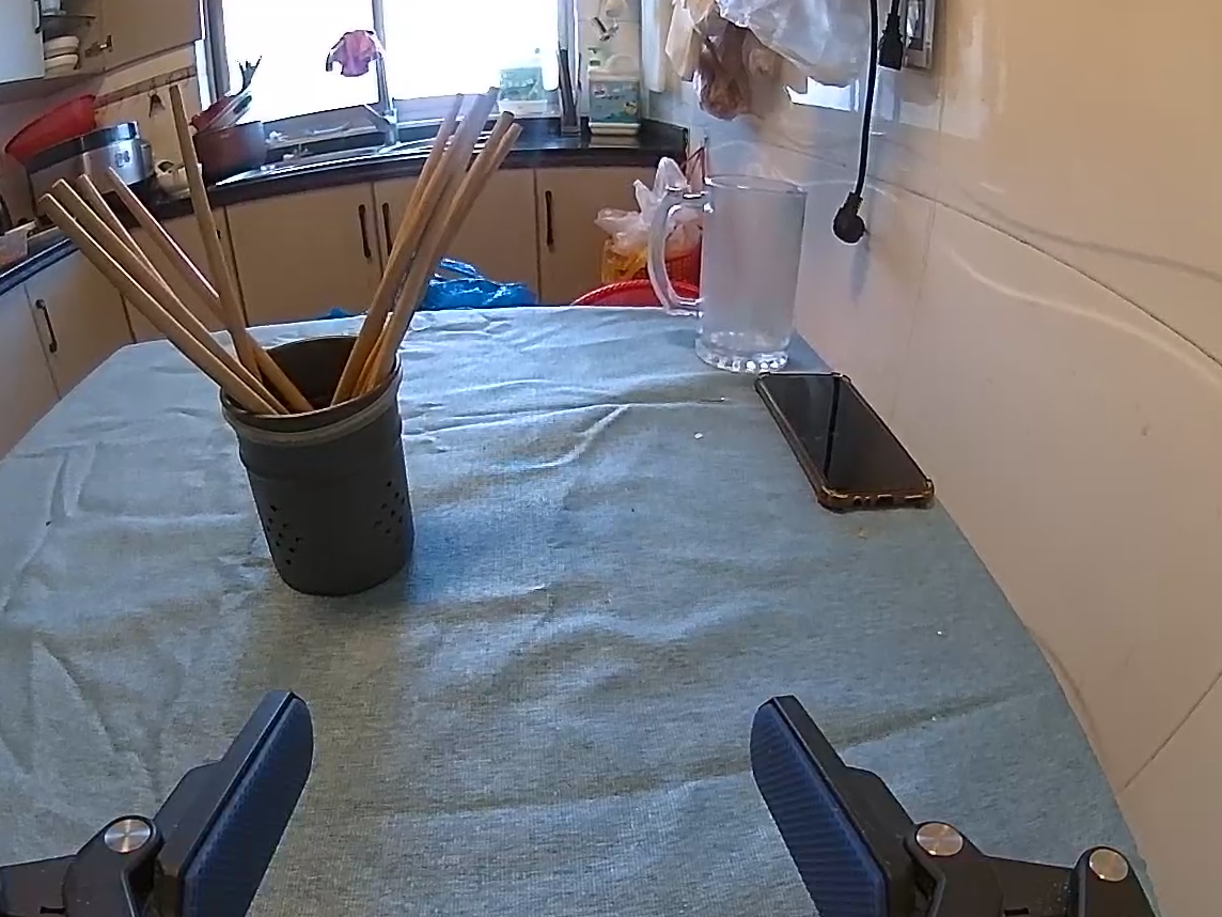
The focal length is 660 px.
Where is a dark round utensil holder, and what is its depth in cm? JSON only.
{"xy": [326, 472], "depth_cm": 26.2}
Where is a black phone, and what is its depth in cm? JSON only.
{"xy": [842, 444], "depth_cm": 39.1}
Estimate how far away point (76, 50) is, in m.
1.303
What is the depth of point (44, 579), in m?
0.310
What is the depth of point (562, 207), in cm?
135.6
